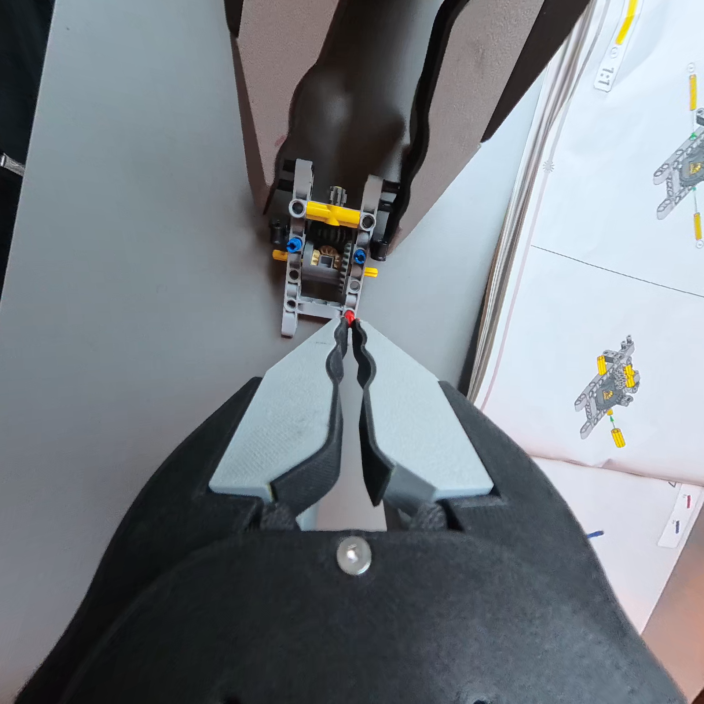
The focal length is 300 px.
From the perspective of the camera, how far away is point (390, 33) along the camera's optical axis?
14.7 centimetres

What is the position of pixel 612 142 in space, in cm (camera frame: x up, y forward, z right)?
(11.2, 15.8, 14.0)

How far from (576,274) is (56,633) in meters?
0.414

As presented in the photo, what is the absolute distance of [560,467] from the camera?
196 millimetres

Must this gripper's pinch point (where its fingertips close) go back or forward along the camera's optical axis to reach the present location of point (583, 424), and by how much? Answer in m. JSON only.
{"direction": "forward", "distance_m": 0.029}

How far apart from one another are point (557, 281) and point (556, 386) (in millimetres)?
61

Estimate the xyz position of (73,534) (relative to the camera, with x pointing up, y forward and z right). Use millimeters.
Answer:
(-119, 193, -182)

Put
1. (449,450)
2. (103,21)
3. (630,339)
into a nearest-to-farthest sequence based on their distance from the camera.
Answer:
(449,450) < (103,21) < (630,339)

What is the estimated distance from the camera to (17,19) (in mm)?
169

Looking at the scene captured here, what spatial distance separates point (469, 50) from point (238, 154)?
0.378 feet

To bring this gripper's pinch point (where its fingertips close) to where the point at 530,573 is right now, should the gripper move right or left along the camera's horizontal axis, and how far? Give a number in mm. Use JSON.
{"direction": "right", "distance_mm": 29}

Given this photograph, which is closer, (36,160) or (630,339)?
(36,160)

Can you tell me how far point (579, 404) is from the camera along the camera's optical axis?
0.590ft

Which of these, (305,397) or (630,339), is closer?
(305,397)

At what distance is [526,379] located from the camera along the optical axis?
17.2 cm

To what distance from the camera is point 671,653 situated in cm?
24.0

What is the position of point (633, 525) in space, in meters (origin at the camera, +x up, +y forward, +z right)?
(-0.122, 0.208, 0.198)

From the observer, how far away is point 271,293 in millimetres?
170

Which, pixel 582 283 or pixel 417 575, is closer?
pixel 417 575

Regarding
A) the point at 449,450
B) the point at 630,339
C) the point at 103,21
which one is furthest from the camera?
the point at 630,339

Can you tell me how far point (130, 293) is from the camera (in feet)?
0.544

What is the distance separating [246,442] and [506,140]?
0.640 feet

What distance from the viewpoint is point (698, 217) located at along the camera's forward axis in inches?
6.65

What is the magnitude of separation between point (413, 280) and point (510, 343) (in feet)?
0.214

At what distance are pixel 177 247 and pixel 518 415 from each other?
21.7cm

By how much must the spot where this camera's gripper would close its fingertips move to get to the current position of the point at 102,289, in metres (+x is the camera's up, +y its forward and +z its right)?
(0.021, 0.012, -0.139)

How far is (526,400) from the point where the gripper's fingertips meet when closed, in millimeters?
114
